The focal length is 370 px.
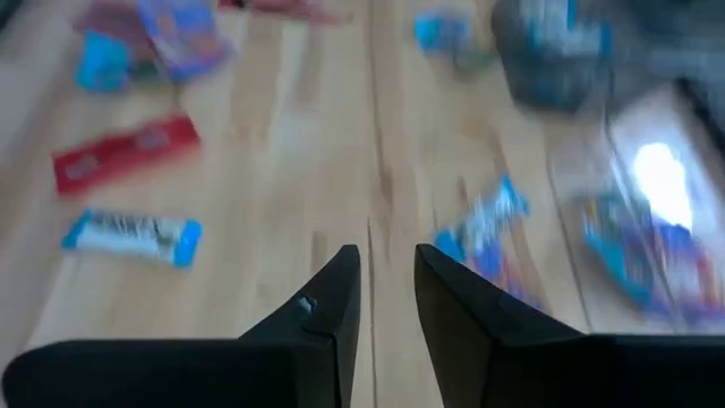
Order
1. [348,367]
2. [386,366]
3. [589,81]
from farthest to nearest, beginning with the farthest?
[589,81], [386,366], [348,367]

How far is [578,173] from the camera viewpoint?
34.3 centimetres

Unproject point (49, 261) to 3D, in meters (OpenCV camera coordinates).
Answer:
(-0.223, 0.044, 0.262)

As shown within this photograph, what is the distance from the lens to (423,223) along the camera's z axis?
11.95 inches

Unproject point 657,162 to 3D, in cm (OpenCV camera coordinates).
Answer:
(29.2, -3.7, 35.8)

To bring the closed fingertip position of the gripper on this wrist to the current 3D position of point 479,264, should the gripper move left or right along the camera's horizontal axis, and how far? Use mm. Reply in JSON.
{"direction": "right", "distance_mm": 80}

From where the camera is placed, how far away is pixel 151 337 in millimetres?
244

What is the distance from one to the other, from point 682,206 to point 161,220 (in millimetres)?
449

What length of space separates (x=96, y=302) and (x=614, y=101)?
479 millimetres

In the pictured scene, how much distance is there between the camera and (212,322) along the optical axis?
0.825ft

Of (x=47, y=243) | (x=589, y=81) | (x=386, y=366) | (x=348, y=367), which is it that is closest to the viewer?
(x=348, y=367)

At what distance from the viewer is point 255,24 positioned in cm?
41.0

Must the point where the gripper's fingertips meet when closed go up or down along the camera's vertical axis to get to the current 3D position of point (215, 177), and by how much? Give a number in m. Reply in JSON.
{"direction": "up", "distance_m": 0.038}

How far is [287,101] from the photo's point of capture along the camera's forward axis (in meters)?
0.357

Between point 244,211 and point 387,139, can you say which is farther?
point 387,139

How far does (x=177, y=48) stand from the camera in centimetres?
36.3

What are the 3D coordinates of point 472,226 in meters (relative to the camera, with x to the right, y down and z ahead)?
(0.088, 0.020, 0.291)

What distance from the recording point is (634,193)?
1.106 ft

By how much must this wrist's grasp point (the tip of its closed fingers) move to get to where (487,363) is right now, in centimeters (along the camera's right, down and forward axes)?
(1.1, 0.9, -4.7)

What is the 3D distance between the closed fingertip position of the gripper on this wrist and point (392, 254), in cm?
18.1

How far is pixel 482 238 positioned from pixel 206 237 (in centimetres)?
21.2

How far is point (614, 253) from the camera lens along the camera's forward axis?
282 millimetres

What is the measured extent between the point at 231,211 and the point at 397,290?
144 mm

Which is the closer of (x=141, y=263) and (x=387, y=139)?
(x=141, y=263)

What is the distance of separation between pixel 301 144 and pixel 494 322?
289 millimetres

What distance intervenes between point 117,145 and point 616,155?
45.8cm

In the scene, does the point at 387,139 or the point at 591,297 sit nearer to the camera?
the point at 591,297
